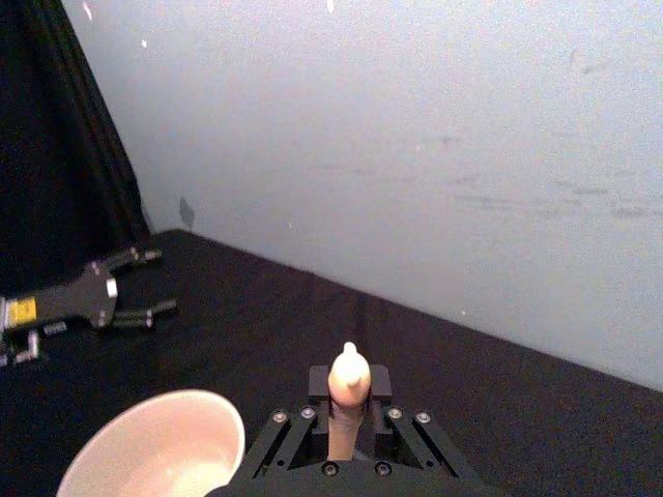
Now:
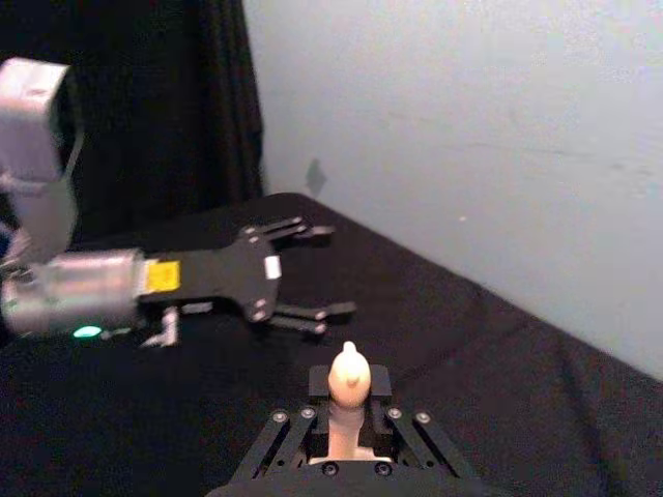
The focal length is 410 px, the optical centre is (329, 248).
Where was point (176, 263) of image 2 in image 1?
[33, 298]
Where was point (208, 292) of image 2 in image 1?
[61, 314]
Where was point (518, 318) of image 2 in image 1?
[336, 292]
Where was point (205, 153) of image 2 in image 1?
[85, 209]
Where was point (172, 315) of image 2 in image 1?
[34, 335]
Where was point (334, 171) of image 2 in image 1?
[198, 205]
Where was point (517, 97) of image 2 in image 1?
[294, 132]
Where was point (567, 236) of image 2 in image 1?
[349, 225]
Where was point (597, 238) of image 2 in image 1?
[364, 222]
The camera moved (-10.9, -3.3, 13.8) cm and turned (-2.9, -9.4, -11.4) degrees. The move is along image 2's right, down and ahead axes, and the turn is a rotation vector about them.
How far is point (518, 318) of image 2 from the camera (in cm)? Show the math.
Match in image 1: (336, 292)
Lens distortion: small
With the camera's turn undone = (336, 292) rotated by (2.9, 9.4, 11.4) degrees = (397, 279)
Shift in x = 397 - 518 = -121 px
Pixels from centre = 397 - 329 = 68 px
Depth = (focal length * move right - pixels from centre * move ahead) / shift = (410 * (-10.9) - 68 * 13.8) / (-121) = (-4469 - 938.4) / (-121) = -5407.4 / (-121) = 44.7 cm
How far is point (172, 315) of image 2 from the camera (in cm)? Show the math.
Match in image 1: (34, 335)
Lens distortion: small
With the camera's turn undone = (34, 335) rotated by (2.9, 9.4, 11.4) degrees = (119, 259)
Shift in y = 259 - 315 = -56 px
Pixels from centre = 259 - 248 = 11 px
Depth = (focal length * move down - pixels from centre * move ahead) / shift = (410 * (-3.3) - 11 * 13.8) / (-56) = (-1353 - 151.8) / (-56) = -1504.8 / (-56) = 26.9 cm
